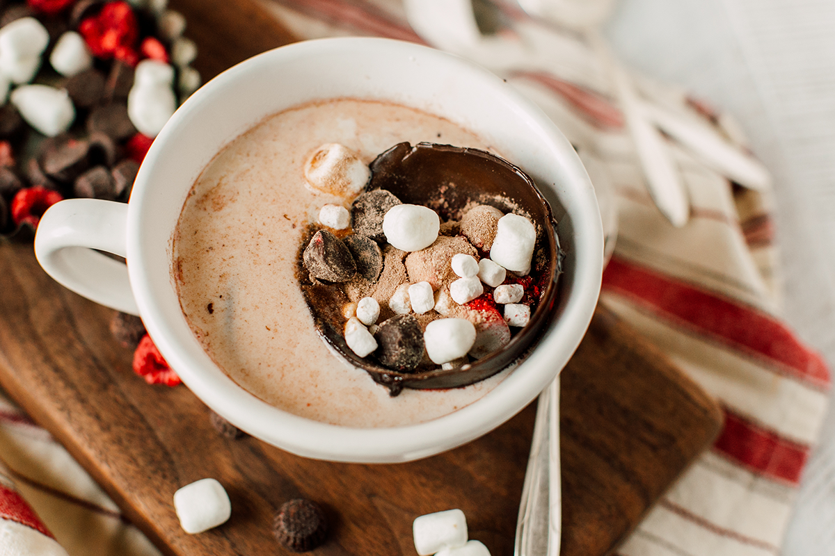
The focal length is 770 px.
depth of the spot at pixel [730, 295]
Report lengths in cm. 29.7
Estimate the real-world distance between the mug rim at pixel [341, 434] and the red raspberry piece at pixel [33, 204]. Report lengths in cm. 13.1
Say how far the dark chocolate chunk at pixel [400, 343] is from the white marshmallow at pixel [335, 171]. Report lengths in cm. 4.5
